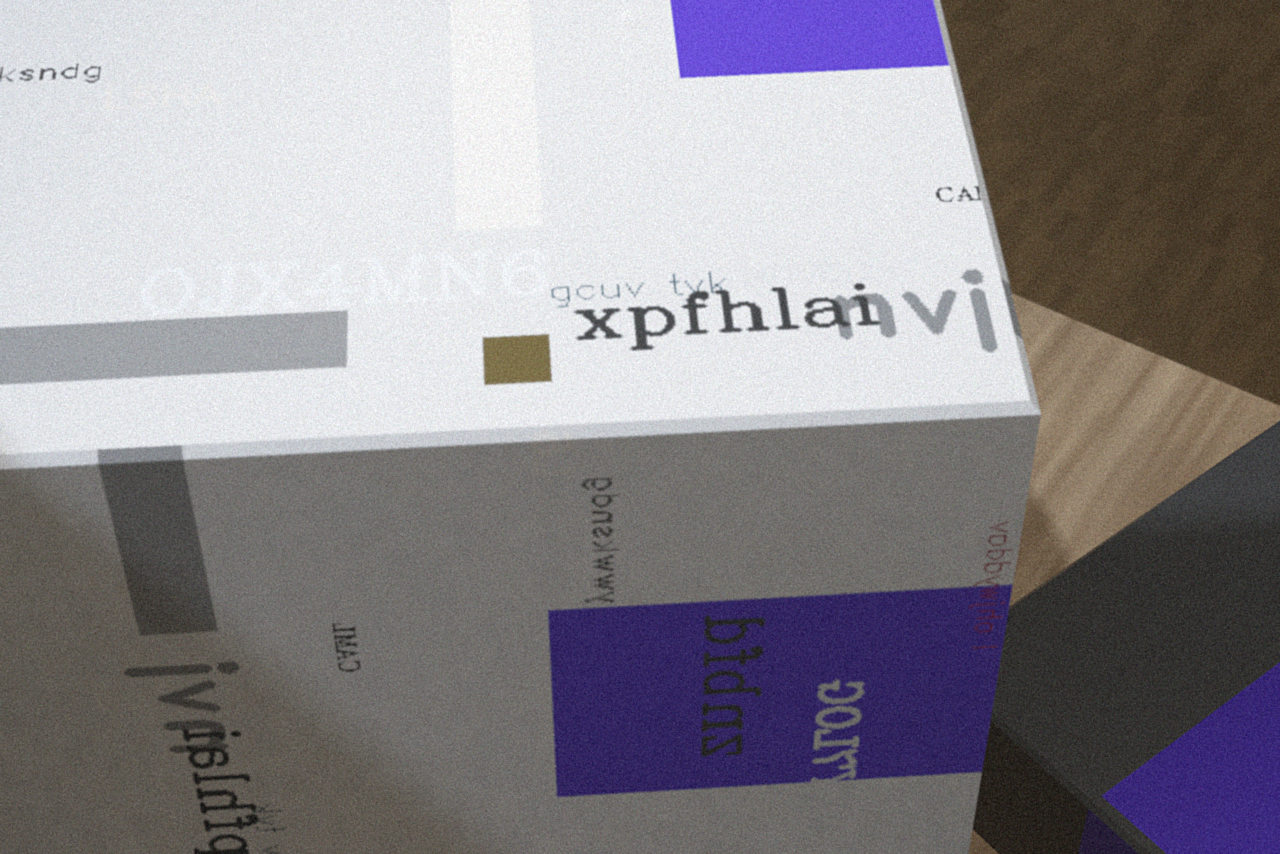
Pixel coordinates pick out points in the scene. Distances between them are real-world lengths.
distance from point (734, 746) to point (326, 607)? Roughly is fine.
4 cm

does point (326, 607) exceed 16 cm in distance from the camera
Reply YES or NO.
YES

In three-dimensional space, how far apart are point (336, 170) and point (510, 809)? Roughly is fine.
6 cm

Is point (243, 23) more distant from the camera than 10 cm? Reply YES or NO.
YES

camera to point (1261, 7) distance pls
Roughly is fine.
196 cm

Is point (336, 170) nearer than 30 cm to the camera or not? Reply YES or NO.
YES

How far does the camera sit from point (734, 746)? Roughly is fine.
22 cm

